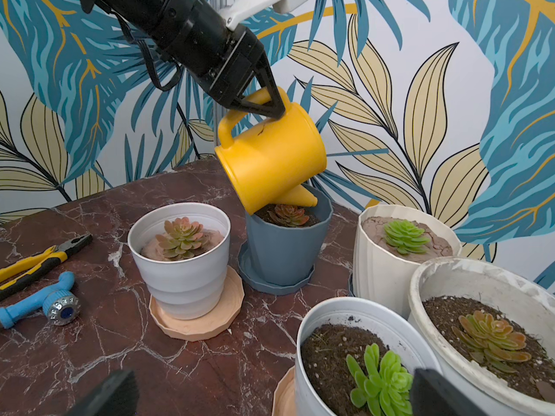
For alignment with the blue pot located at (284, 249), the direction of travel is right.
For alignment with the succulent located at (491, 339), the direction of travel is right.
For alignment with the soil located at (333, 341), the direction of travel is right.
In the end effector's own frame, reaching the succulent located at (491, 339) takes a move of 0.197 metres to the right, 0.122 metres down and 0.129 metres forward.
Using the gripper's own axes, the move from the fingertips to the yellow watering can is 0.001 metres to the right, 0.001 metres up and 0.256 metres forward.
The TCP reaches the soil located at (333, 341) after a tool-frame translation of 0.052 metres to the right, 0.118 metres down and 0.122 metres forward.
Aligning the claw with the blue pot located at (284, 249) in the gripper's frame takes 0.012 metres to the right and 0.108 metres down.
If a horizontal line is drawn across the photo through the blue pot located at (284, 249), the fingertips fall below it.
